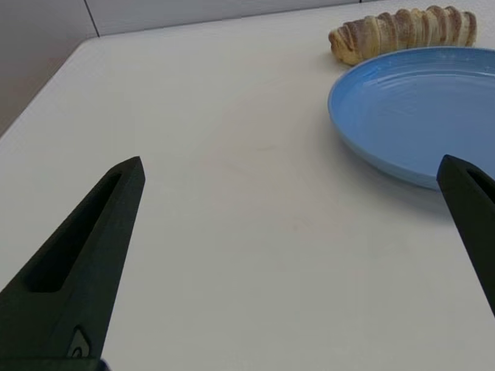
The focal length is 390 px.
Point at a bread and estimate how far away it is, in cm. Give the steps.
Location: (370, 37)
Endpoints: (330, 44), (475, 21)
Size in pixels = √((475 - 330)² + (44 - 21)²) = 147 px
Real size ≈ 14.8 cm
Depth = focal length × real size / size in pixels = 390 × 14.8 / 147 = 39.3 cm
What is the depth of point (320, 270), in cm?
23.7
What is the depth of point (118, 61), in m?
0.527
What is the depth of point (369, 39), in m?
0.401
